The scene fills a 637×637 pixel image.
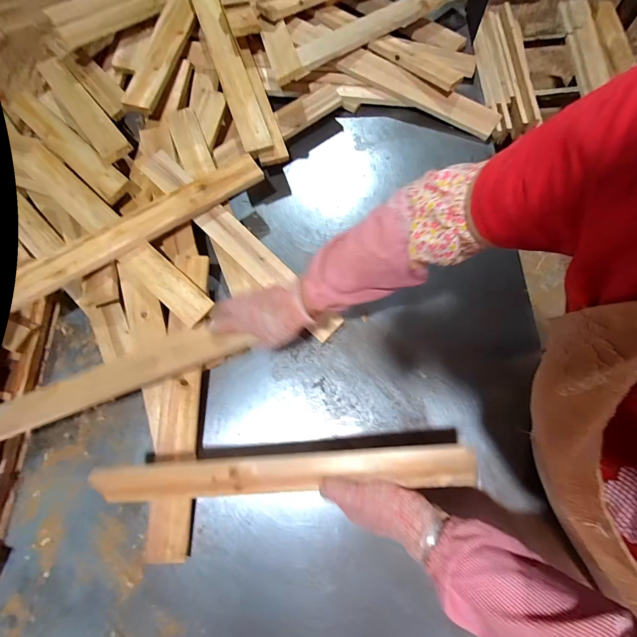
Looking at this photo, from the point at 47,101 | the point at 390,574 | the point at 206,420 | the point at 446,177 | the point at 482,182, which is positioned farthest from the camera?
the point at 47,101

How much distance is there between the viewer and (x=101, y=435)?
21.74 inches

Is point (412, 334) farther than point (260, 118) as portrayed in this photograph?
No

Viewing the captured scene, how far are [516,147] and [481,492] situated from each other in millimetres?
512

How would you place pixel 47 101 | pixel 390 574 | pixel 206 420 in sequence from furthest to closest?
pixel 47 101
pixel 206 420
pixel 390 574

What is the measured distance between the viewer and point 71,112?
0.690 m

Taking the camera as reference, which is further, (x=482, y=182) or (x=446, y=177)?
(x=446, y=177)

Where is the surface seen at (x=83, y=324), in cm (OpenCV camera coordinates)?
(-45.8, 1.2, 60.7)

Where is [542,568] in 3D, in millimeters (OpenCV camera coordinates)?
(222, 248, 309)

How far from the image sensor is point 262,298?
18.26 inches

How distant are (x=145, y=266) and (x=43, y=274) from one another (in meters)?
0.154

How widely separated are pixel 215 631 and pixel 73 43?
118.4 centimetres

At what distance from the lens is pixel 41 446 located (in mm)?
542

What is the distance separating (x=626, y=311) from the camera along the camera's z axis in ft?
0.614

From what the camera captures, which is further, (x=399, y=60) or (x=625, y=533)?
(x=399, y=60)

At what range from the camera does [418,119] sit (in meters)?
0.704

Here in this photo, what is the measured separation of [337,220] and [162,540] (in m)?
0.636

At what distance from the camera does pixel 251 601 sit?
46.4cm

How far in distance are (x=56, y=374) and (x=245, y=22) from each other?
0.820 metres

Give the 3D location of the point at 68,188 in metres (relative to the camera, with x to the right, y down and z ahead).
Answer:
(-0.473, -0.247, 0.588)

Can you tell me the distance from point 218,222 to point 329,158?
304 millimetres

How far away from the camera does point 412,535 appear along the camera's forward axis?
345 mm

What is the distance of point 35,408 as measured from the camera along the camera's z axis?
481 mm
